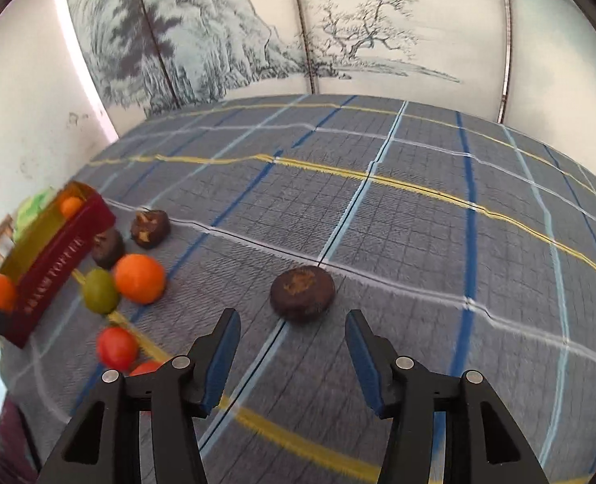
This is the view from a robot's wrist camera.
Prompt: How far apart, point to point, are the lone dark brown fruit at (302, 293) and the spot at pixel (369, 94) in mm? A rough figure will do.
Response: about 588 millimetres

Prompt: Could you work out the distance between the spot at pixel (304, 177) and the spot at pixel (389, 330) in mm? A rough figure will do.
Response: about 168 millimetres

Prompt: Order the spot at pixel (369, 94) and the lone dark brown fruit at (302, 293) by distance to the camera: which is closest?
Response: the lone dark brown fruit at (302, 293)

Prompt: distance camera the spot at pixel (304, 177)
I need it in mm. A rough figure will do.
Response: about 245 millimetres

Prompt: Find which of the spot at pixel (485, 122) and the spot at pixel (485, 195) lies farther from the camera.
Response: the spot at pixel (485, 122)

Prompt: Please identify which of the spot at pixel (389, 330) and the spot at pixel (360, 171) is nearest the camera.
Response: the spot at pixel (389, 330)

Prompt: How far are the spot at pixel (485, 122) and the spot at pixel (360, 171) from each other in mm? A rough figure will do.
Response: about 345 millimetres

